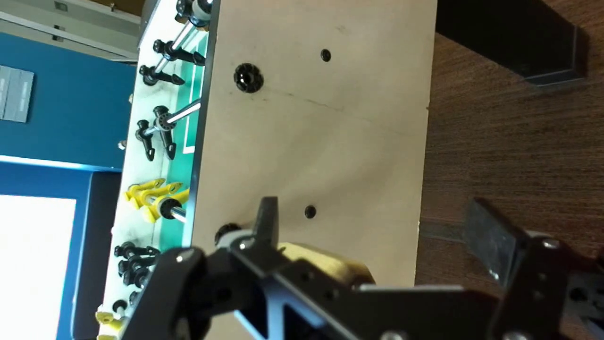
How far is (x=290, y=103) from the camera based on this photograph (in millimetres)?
346

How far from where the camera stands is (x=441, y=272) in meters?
0.96

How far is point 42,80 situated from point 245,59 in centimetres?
162.7

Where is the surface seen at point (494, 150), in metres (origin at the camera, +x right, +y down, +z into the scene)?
(0.486, -0.052, 0.890)

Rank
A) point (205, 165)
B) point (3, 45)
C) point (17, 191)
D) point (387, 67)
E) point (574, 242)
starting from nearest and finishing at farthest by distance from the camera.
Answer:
point (205, 165) → point (387, 67) → point (574, 242) → point (3, 45) → point (17, 191)

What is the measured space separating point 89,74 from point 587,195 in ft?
6.13

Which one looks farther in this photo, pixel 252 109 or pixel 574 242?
pixel 574 242

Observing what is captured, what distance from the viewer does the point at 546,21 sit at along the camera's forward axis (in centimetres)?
68.8

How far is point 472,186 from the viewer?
92.3cm

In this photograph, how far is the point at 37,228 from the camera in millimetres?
2243

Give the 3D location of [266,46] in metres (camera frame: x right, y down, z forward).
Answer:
(-0.036, -0.119, 0.332)

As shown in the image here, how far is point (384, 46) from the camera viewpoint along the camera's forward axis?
41.5 centimetres

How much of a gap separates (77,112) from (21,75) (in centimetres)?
23.6

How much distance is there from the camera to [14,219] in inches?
85.92

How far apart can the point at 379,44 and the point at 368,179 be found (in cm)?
16.0

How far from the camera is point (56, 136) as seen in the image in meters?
1.53

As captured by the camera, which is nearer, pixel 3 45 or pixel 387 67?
pixel 387 67

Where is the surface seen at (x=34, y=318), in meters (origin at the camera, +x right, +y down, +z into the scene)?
(-1.738, 0.954, 2.233)

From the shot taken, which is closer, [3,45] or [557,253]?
[557,253]

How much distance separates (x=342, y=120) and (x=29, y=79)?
5.448 ft

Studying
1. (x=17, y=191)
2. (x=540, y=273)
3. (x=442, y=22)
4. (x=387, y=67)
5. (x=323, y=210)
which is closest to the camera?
(x=540, y=273)

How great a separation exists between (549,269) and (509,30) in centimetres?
69.1

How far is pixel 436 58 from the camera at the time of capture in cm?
107.6
